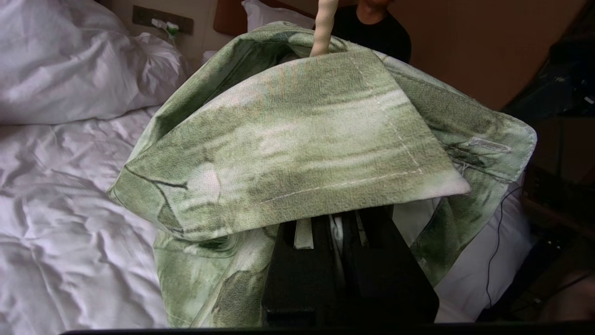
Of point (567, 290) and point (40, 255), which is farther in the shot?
point (567, 290)

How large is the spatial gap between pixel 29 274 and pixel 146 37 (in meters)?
1.037

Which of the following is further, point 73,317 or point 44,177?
point 44,177

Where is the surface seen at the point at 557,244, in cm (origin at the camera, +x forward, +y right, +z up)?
(97.1, 85.9, -24.2)

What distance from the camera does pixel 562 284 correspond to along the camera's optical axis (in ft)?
3.261

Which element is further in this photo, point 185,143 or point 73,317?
point 73,317

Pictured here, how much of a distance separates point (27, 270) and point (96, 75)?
53.1cm

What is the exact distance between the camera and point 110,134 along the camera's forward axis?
75.5cm

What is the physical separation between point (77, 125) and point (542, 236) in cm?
146.7

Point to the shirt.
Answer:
(298, 139)

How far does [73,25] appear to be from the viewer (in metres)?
0.715

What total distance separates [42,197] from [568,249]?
1.410m

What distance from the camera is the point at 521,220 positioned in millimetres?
1015

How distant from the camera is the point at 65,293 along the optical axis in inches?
15.88

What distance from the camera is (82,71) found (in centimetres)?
73.0

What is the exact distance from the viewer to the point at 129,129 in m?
0.803

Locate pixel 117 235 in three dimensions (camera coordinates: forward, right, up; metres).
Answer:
(0.507, -0.308, -0.110)

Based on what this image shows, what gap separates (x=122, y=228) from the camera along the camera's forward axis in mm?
521
